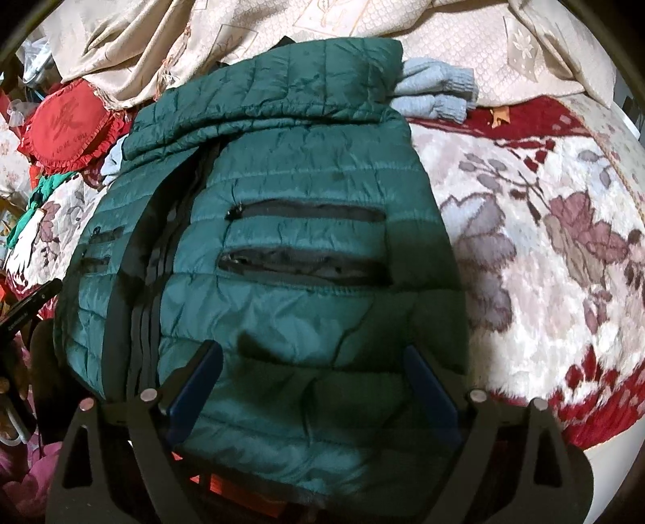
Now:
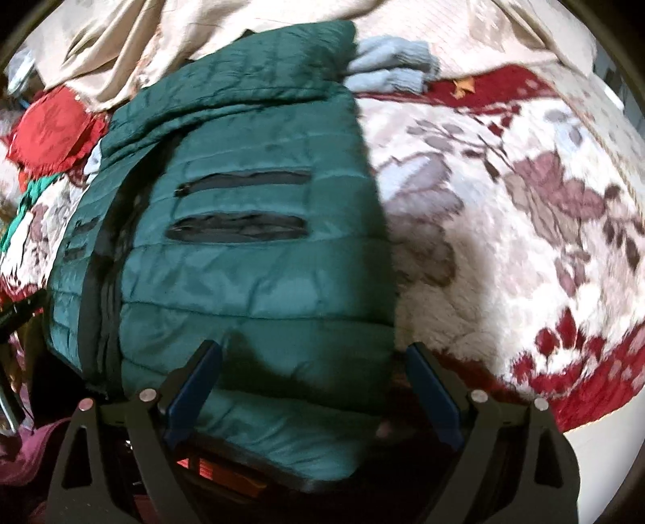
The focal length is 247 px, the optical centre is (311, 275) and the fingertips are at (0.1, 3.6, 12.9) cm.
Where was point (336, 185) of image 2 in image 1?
[414, 229]
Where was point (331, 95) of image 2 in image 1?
[385, 120]
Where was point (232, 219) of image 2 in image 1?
[303, 258]
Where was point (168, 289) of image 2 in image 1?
[229, 331]
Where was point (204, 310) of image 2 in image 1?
[279, 360]
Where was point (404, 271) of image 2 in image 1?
[469, 317]
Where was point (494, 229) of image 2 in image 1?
[538, 274]
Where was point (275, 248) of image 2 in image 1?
[360, 298]
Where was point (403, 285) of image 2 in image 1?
[469, 331]
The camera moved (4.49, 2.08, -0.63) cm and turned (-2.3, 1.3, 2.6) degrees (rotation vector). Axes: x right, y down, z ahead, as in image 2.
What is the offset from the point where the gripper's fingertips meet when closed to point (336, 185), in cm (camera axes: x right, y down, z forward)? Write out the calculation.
Match in image 1: (414, 229)
Lens distortion: too large to triangulate
Estimated depth ≈ 15.2 cm
Right of the camera ≈ 1.6 cm
Down from the camera ≈ -5.8 cm
From the fingertips = (right, down, depth) − fingertips = (1.6, -5.8, 15.2) − (0.1, 3.6, 12.9) = (1.5, -9.4, 2.3) cm
Would closing now pinch that exact spot? no
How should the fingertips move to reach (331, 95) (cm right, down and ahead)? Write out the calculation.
Match in image 1: (385, 120)
Lens distortion: too large to triangulate
Estimated depth ≈ 22.2 cm
Right of the camera ≈ 2.2 cm
Down from the camera ≈ -20.0 cm
From the fingertips = (right, down, depth) − fingertips = (2.2, -20.0, 22.2) − (0.1, 3.6, 12.9) = (2.1, -23.6, 9.3) cm
Would closing now pinch that exact spot? no
